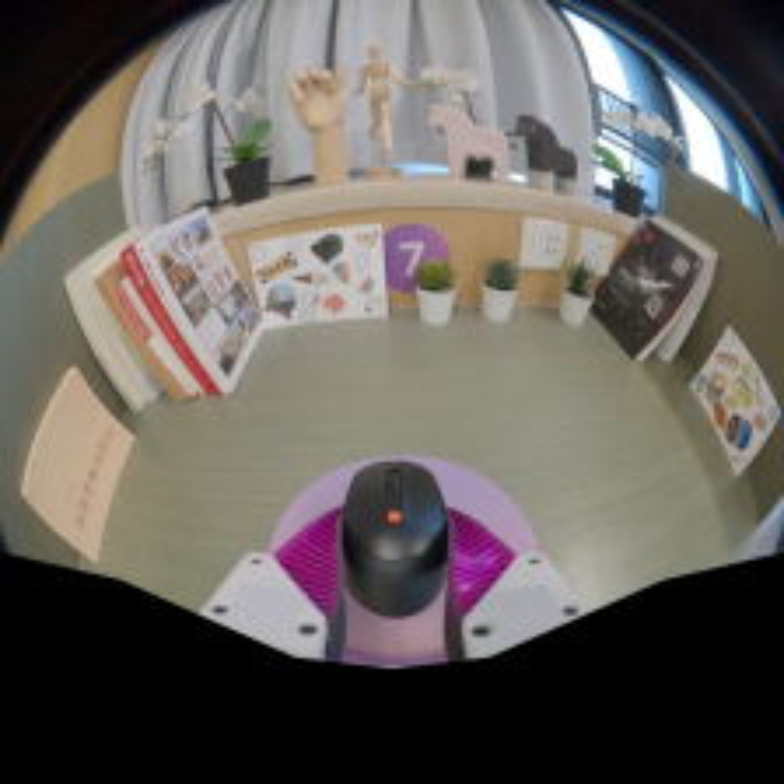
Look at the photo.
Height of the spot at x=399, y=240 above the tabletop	12.1 centimetres
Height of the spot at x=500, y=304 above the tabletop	3.2 centimetres
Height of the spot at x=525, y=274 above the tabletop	6.3 centimetres
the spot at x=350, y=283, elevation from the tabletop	6.0 centimetres
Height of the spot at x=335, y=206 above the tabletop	18.4 centimetres
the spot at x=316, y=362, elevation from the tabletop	0.0 centimetres
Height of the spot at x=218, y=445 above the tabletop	0.0 centimetres
